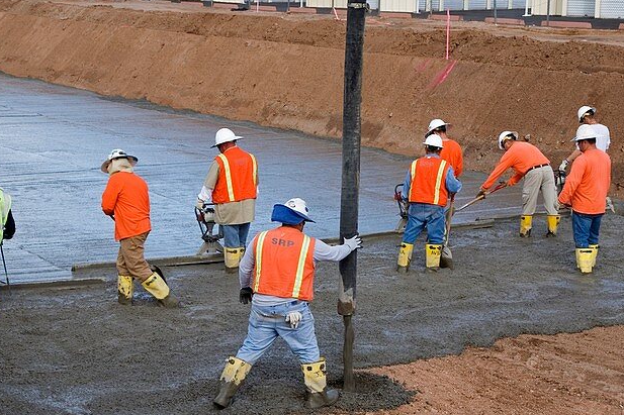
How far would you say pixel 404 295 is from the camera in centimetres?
1257

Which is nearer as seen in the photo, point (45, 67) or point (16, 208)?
point (16, 208)

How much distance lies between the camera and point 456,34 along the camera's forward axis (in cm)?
2758

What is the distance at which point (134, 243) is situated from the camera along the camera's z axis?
460 inches

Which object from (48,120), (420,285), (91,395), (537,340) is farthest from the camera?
(48,120)

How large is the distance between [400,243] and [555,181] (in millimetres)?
4003

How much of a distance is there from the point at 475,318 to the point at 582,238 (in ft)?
9.29

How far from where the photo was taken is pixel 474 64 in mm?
26087

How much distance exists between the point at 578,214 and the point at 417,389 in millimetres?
5279

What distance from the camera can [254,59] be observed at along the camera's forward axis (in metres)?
32.1

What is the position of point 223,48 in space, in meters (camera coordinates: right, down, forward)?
(-2.77, -4.96, 33.69)

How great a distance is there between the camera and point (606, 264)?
1430 centimetres

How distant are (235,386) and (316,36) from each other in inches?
940

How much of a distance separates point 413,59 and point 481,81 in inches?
112

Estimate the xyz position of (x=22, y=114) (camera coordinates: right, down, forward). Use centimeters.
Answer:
(-774, -248, 2902)

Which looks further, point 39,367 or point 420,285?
point 420,285

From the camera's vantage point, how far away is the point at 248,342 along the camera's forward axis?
885cm

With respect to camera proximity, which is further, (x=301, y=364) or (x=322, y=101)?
(x=322, y=101)

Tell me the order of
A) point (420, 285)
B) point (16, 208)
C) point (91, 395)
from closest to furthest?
point (91, 395) < point (420, 285) < point (16, 208)

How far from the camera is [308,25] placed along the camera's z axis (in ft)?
107

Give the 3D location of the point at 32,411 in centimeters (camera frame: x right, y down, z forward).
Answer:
(-225, 165, 859)

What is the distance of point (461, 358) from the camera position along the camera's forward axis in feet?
33.6

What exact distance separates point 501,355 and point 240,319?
9.31 ft
